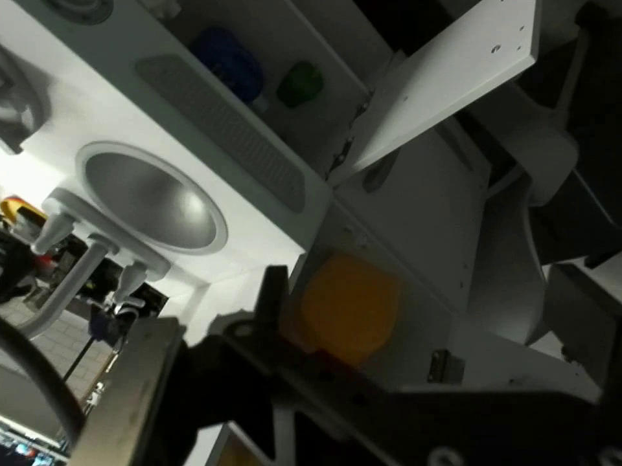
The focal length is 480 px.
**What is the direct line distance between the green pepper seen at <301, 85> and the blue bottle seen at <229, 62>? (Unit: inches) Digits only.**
3.8

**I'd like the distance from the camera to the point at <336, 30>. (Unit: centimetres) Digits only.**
67.6

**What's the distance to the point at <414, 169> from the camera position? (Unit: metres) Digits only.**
0.612

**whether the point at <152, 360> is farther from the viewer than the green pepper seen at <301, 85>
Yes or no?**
no

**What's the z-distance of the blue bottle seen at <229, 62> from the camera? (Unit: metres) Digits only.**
0.607

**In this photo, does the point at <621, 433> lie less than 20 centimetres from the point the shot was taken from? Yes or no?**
yes

